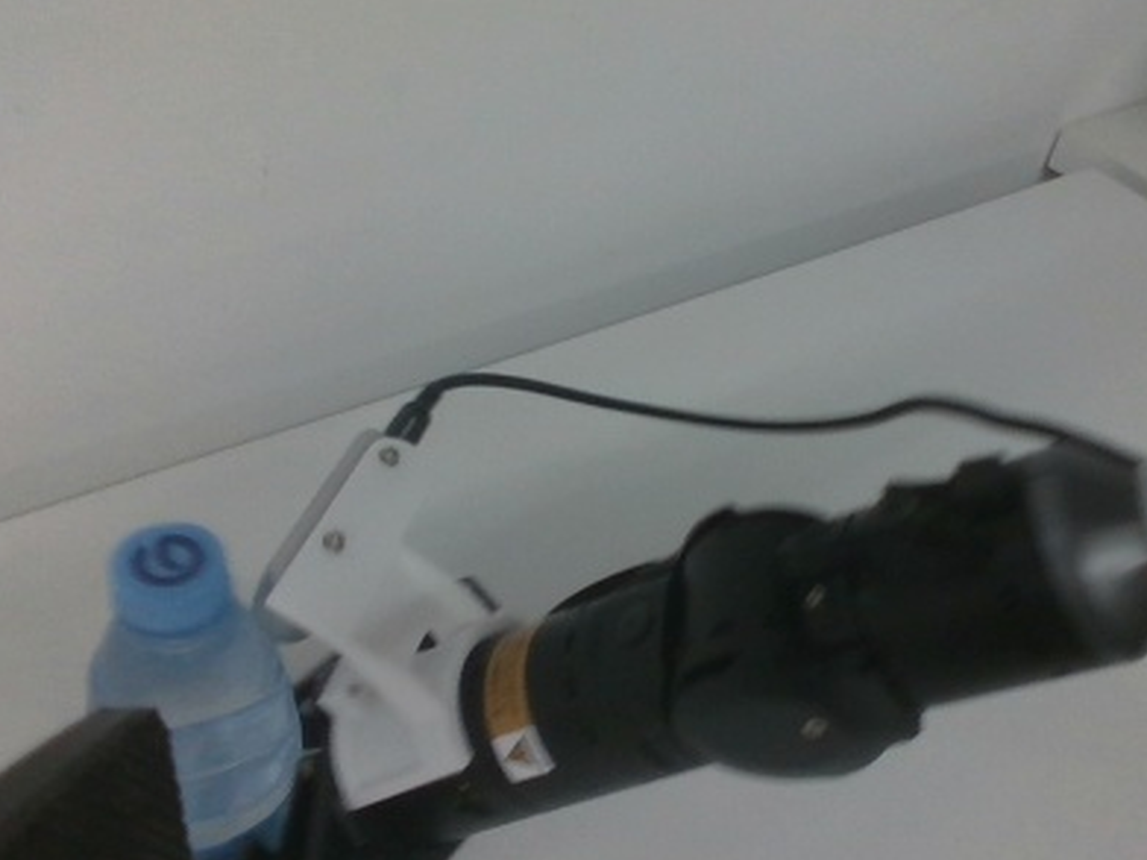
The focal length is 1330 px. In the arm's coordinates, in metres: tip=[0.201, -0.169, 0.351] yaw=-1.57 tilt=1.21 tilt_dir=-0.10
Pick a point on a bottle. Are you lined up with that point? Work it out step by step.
Bottle: at (186, 661)
Going straight down, the gripper lands: below the picture
Error right in the picture ≈ -0.093 m
Error up in the picture ≈ 0.192 m
Picture right, in the arm's axes = (cos(yaw), sin(yaw)) = (cos(-1.57), sin(-1.57)) = (0.001, -1.000)
Picture up, in the arm's axes = (-sin(yaw), cos(yaw)) = (1.000, 0.001)
Move = error right × picture right + error up × picture up = -0.093 × (0.001, -1.000) + 0.192 × (1.000, 0.001) = (0.192, 0.093) m
New position = tip + move = (0.201, -0.169) + (0.192, 0.093) = (0.393, -0.076) m
Length of the move = √(0.192² + 0.093²) = 0.213 m
Lined up (within 0.02 m)? 0.213 ≥ 0.02, so no
